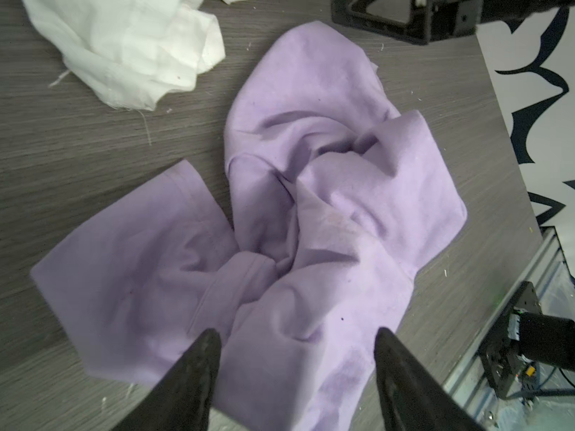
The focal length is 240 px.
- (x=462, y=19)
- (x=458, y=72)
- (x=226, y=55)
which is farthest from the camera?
(x=458, y=72)

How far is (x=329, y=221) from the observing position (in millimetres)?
146

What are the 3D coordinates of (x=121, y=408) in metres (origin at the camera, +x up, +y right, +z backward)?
(-0.108, -0.099, -0.151)

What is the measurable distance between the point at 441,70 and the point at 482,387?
0.444m

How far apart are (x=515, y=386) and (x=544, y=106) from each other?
19.71 inches

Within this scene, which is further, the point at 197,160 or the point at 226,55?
the point at 226,55

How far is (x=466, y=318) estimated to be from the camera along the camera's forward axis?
1.074 ft

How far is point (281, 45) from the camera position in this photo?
21.1 cm

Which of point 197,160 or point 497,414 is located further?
point 497,414

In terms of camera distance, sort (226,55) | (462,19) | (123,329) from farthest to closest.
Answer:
(226,55)
(462,19)
(123,329)

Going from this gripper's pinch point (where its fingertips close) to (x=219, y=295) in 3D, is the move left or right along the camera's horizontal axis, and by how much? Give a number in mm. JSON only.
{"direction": "left", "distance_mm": 42}

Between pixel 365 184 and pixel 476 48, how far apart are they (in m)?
0.537

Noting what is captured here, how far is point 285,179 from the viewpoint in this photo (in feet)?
0.626

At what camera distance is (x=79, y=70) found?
14.6 cm

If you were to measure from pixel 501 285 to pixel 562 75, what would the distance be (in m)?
0.407

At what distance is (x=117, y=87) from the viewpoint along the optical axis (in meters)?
0.149

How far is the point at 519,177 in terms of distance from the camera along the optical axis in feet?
1.565

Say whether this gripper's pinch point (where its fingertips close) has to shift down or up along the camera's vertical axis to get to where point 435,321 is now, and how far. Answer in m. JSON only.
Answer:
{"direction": "down", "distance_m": 0.074}

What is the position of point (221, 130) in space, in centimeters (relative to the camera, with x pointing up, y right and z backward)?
(6.6, -5.4, -20.0)

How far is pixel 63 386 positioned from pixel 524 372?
22.61 inches

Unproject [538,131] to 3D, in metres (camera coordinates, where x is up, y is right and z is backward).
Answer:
(0.167, 0.537, -0.489)

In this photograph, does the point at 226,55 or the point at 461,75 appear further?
the point at 461,75

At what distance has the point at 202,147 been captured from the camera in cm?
19.1

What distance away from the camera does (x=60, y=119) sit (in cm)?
15.2

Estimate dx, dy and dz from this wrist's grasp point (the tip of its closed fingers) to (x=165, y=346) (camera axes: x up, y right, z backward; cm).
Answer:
(-2.3, -7.2, -4.8)

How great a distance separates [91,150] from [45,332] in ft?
0.333

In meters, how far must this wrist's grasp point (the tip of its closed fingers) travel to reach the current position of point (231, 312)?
0.060
